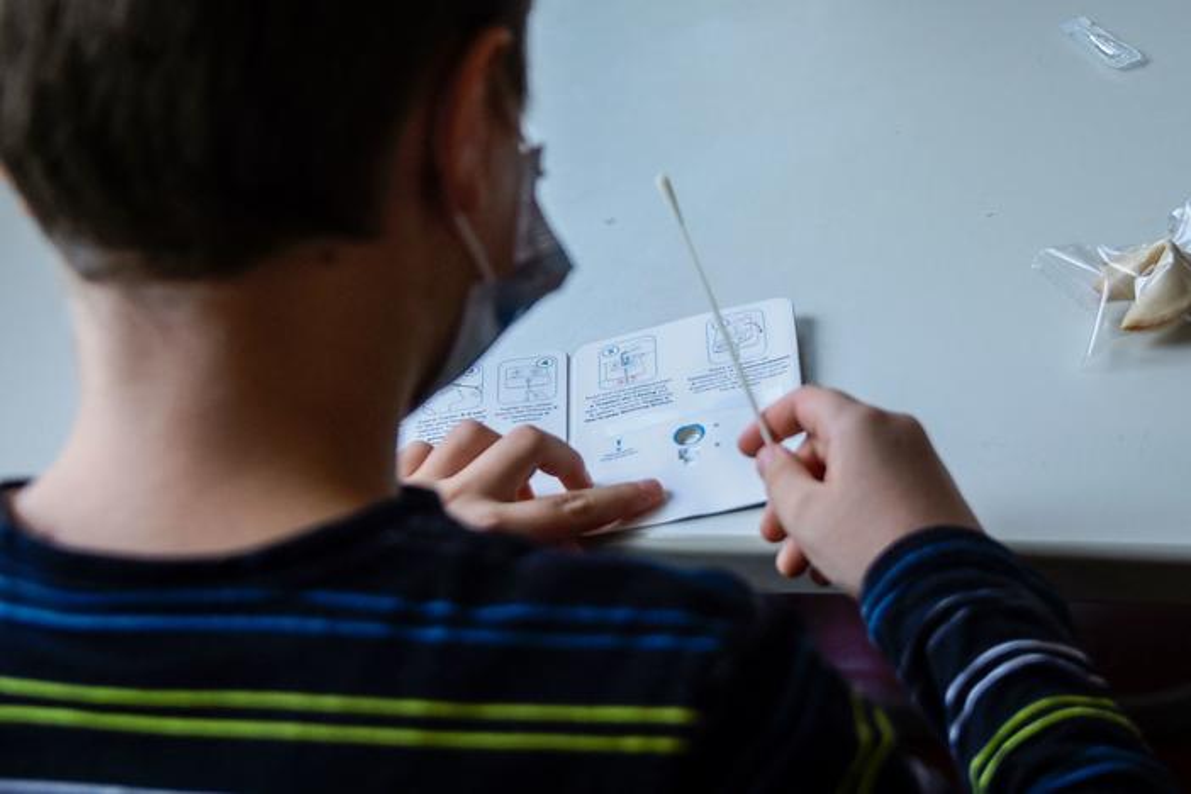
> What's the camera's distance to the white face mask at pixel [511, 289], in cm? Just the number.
68.4
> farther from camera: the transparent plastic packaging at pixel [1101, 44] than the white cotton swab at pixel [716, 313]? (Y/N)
Y
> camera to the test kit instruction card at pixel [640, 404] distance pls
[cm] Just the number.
81.0
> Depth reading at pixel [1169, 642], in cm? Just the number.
100.0
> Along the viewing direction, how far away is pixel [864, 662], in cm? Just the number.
92.7
